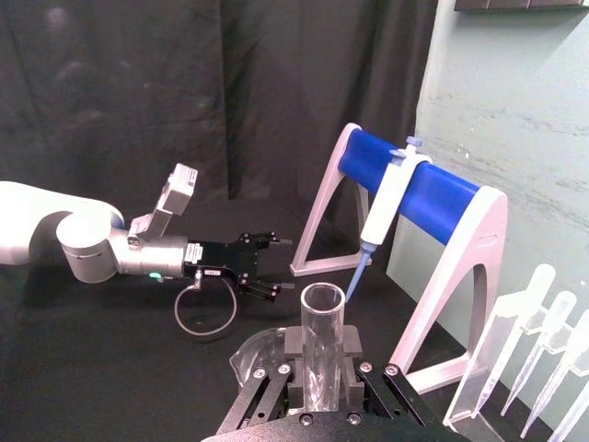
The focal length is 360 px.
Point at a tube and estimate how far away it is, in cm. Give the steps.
Location: (322, 298)
Endpoints: (303, 347), (342, 347)
Span in pixels = 342 − 303 = 39 px
True span ≈ 1.5 cm
Depth = focal length × true span / span in pixels = 360 × 1.5 / 39 = 13.8 cm
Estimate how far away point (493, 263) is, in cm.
38.9
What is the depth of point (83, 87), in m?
0.71
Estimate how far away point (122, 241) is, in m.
0.45
